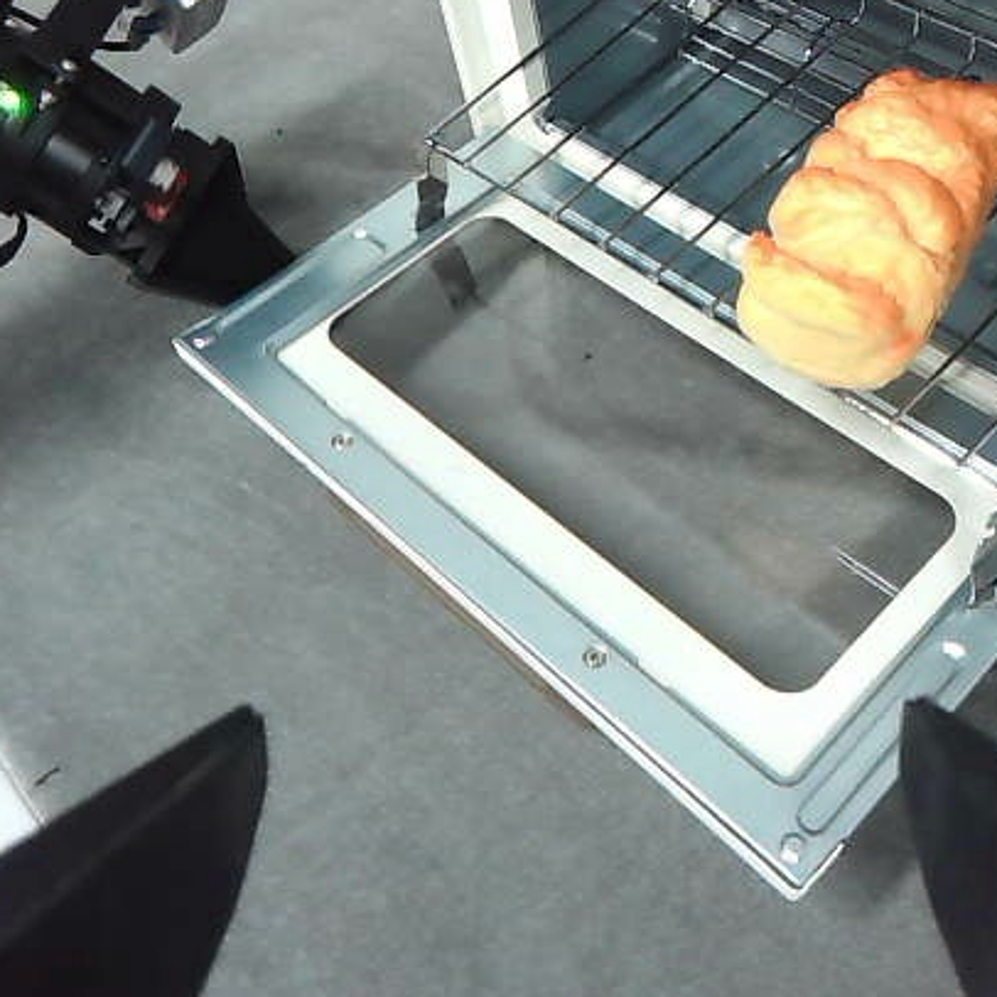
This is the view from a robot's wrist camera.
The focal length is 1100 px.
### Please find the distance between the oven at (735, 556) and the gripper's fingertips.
Approximately 27.2 cm.

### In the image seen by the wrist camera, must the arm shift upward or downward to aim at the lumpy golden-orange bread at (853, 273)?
Should be up.

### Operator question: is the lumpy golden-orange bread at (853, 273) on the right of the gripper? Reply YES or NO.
YES.

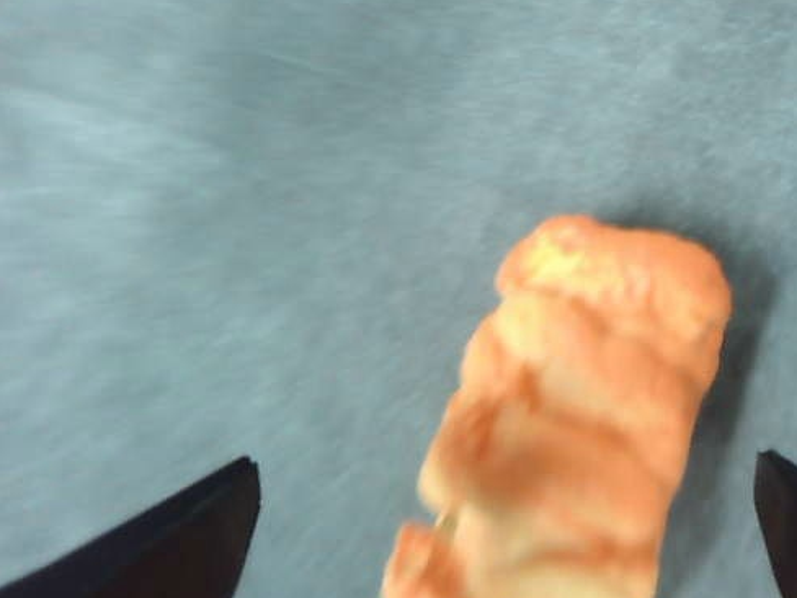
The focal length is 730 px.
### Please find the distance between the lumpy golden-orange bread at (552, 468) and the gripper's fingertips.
Approximately 3.5 cm.

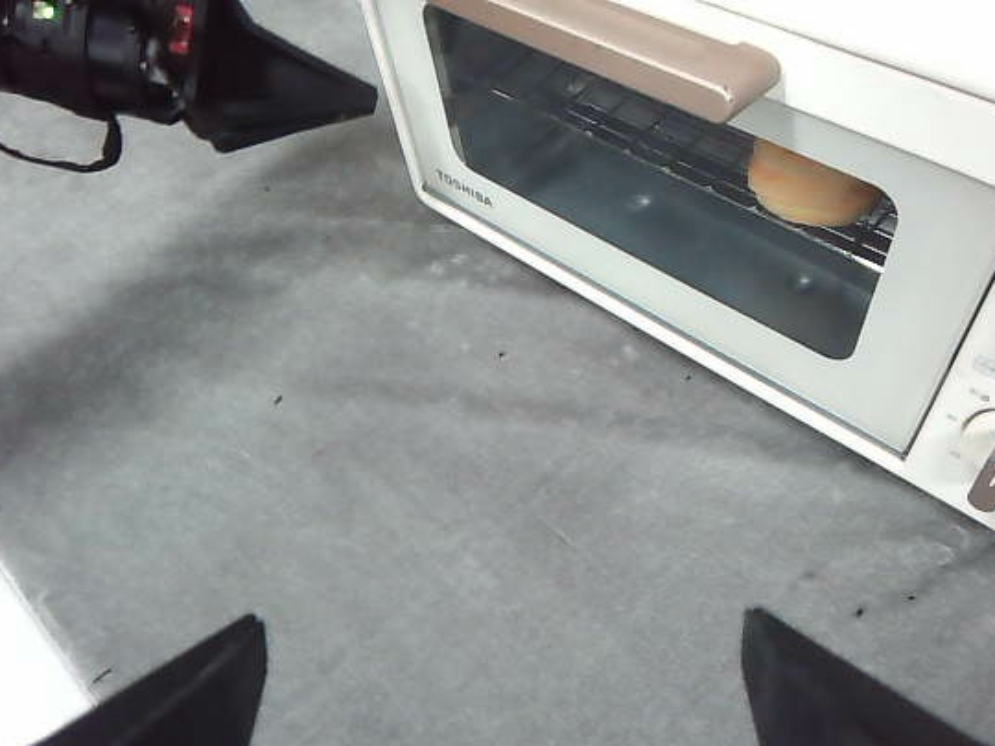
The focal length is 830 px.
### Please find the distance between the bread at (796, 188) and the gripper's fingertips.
Approximately 26.4 cm.

